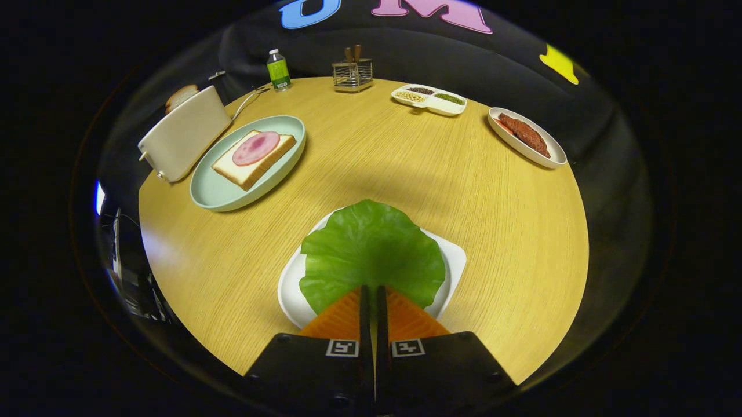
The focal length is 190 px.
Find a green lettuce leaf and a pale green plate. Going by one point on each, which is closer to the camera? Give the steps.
Green lettuce leaf: pixel (369, 249), depth ~ 15.4 cm
Pale green plate: pixel (217, 194), depth ~ 20.3 cm
Depths: 15.4 < 20.3
Closer to the camera: green lettuce leaf
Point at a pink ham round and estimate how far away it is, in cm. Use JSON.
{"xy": [261, 143], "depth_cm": 22.1}
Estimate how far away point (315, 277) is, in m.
0.143
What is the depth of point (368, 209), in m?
0.171
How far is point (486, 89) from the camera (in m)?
0.364
